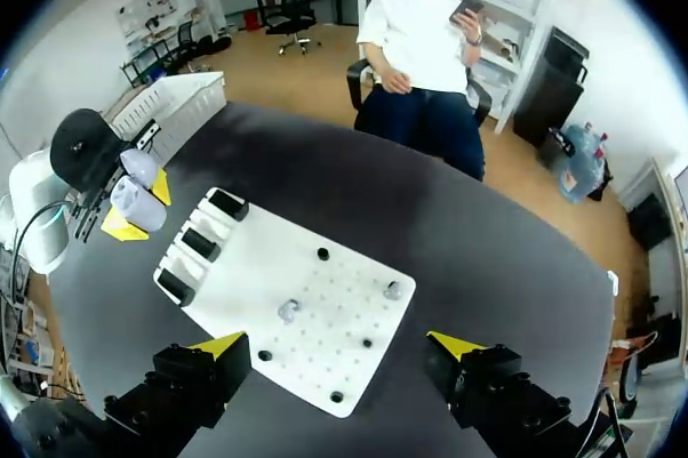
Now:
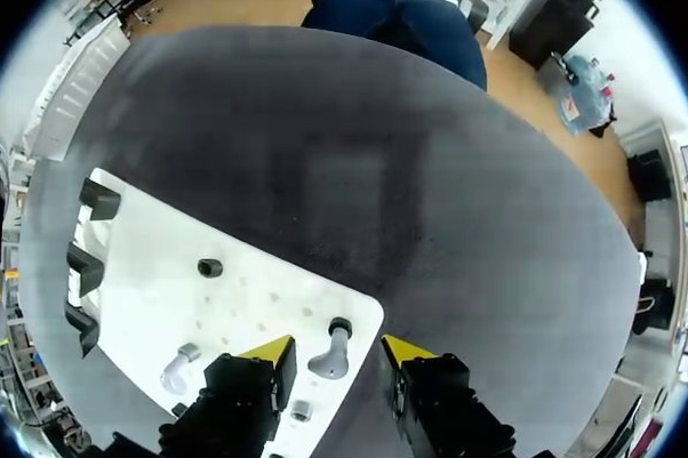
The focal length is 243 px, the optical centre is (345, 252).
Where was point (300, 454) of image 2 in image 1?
[355, 392]
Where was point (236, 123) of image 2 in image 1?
[335, 184]
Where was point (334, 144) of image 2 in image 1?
[390, 203]
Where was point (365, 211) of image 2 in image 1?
[406, 236]
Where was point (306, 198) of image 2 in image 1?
[377, 228]
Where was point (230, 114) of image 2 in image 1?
[331, 178]
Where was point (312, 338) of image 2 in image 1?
[378, 297]
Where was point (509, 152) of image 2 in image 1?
[484, 209]
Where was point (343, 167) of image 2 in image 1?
[395, 215]
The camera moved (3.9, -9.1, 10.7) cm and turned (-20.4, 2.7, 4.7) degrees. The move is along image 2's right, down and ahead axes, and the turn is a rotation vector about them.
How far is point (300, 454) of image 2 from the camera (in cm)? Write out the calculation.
Match in image 1: (355, 392)
Lens distortion: too large to triangulate
Depth by eye ≈ 12.5 cm
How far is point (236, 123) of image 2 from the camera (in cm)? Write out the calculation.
Match in image 1: (335, 184)
Lens distortion: too large to triangulate
Depth by eye ≈ 13.8 cm
